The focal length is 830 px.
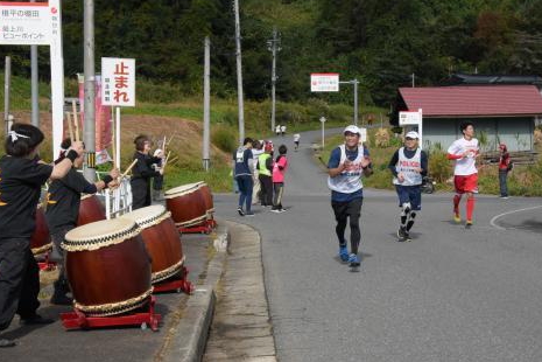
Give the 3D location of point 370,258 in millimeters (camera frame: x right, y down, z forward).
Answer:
(1393, 1090, 11606)

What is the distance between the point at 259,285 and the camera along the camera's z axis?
32.5ft

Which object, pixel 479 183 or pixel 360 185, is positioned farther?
pixel 479 183

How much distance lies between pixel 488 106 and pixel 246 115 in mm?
31009

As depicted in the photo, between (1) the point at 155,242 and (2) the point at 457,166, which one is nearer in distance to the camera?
(1) the point at 155,242

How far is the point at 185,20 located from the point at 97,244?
7102 centimetres

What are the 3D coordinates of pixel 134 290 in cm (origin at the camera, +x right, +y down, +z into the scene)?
(-109, 87, 663)

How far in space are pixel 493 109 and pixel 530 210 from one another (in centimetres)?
2806

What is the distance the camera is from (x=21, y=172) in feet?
21.2

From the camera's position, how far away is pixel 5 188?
650 cm

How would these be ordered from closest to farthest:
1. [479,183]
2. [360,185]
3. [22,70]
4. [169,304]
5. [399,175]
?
[169,304], [360,185], [399,175], [479,183], [22,70]

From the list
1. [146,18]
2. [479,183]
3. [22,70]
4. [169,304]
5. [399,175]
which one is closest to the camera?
[169,304]

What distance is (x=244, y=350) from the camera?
22.3ft

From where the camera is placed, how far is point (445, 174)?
3444cm

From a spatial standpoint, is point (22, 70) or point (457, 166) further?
point (22, 70)

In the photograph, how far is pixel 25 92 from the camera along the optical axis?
5465 centimetres

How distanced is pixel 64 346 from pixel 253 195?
19.6 meters

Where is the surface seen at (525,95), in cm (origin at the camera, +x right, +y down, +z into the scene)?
(1537, -518, 4995)

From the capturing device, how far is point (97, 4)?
7770 centimetres

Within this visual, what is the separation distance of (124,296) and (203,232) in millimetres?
8355

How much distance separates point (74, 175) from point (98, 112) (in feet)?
25.6

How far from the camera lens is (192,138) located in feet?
162

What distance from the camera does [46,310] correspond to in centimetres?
787
